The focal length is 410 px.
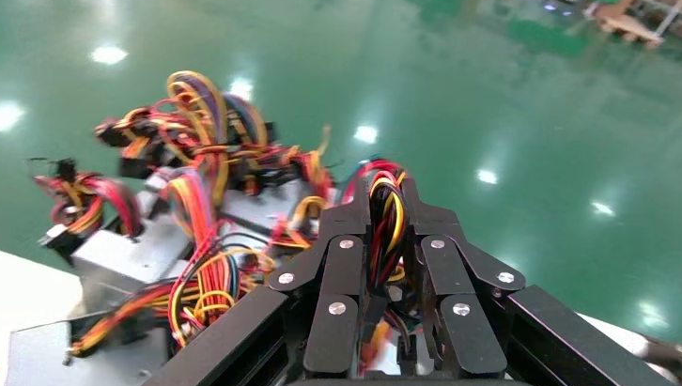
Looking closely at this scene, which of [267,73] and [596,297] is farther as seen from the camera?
[267,73]

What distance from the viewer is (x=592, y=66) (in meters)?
3.167

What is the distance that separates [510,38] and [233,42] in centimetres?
222.1

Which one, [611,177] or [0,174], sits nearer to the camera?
[0,174]

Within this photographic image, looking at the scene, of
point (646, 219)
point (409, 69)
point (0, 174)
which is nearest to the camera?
point (0, 174)

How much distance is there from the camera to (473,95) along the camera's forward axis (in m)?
2.513

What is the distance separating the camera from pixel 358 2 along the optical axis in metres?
3.198

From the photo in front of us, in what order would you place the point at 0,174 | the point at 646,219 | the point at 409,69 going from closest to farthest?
the point at 0,174 < the point at 646,219 < the point at 409,69

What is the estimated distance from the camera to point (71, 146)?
1.656 meters

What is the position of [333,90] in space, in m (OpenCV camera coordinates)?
(-0.038, -0.575, 2.292)

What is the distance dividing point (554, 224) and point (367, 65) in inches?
56.43

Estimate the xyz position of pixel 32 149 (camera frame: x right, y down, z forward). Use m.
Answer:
(-1.187, -0.167, 1.610)

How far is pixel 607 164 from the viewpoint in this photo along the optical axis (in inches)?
88.19

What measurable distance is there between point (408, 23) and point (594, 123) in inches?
58.90

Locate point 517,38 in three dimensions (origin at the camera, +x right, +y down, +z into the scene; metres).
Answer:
(1.456, -1.283, 3.291)

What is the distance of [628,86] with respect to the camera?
302.0 centimetres

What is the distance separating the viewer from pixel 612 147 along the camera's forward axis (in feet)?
7.785

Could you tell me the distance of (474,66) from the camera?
2799mm

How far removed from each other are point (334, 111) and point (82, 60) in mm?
1271

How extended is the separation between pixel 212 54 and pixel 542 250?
1.986 metres

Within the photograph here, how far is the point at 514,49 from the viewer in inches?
122.90

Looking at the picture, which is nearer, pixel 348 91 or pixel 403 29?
pixel 348 91

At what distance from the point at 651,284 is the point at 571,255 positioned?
346mm
